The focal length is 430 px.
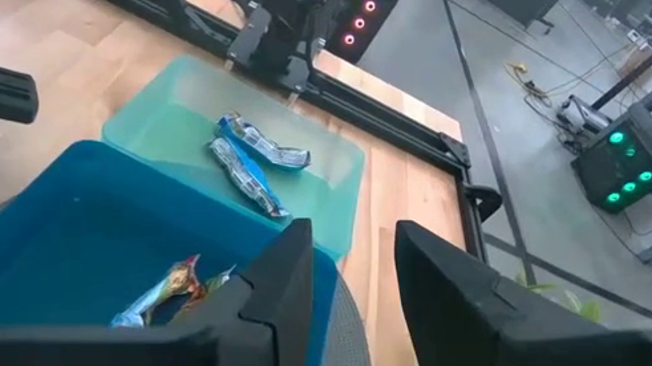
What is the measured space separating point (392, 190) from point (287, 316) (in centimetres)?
57.7

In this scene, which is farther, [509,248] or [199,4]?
[509,248]

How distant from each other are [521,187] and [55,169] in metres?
2.917

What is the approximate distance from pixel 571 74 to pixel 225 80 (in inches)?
210.94

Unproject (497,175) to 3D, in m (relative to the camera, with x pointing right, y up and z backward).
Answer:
(1.102, 0.048, -2.781)

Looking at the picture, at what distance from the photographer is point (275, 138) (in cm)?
55.9

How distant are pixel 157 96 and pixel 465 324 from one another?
0.477 m

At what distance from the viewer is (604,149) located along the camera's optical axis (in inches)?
131.25

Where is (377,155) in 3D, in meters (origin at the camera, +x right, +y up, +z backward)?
(0.081, 0.043, -0.679)

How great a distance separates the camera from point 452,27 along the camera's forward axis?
14.567ft

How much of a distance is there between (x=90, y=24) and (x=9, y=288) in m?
0.383

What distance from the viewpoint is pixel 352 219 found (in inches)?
17.70

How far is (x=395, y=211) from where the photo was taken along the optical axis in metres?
0.607

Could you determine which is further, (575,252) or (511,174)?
(511,174)

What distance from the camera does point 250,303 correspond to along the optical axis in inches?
2.60

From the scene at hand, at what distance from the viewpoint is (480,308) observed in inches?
2.56

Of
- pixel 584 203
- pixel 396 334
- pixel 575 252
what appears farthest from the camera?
pixel 584 203

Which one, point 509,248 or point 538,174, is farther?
point 538,174

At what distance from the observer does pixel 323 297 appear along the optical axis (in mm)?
389

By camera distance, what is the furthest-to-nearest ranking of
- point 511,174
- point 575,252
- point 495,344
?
1. point 511,174
2. point 575,252
3. point 495,344

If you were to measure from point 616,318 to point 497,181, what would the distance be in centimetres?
97.6

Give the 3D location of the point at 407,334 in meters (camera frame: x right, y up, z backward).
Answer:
(0.089, -0.168, -0.478)

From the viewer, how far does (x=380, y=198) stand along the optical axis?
0.613 meters
